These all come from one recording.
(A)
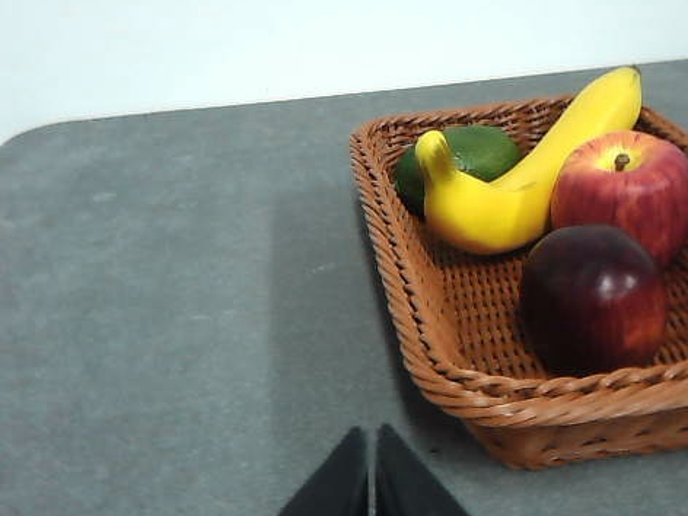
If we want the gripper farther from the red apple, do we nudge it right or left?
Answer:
Left.
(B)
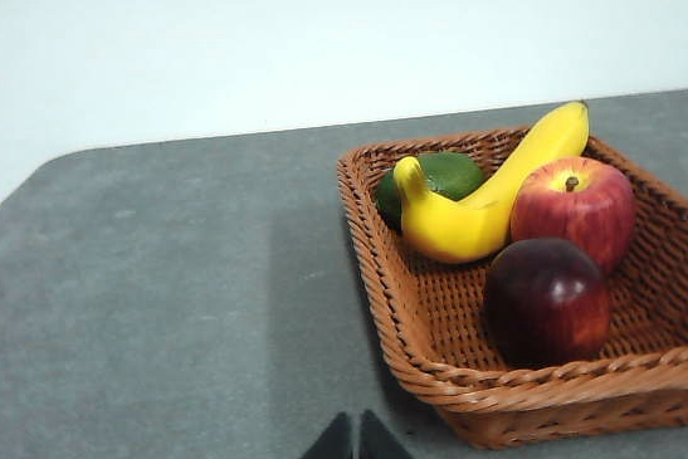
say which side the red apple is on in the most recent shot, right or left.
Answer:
Right.
